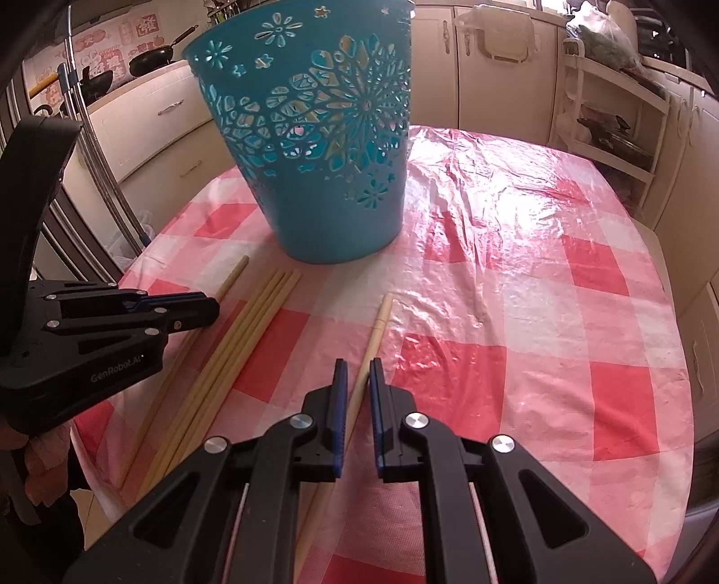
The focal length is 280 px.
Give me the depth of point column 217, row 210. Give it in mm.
255 mm
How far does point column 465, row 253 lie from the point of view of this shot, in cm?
17.1 cm
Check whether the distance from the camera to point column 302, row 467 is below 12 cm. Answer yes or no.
Yes
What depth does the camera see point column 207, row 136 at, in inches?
39.8 in
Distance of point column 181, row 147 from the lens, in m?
0.894 m
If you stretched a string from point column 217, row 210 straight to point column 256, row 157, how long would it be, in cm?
16.7 cm
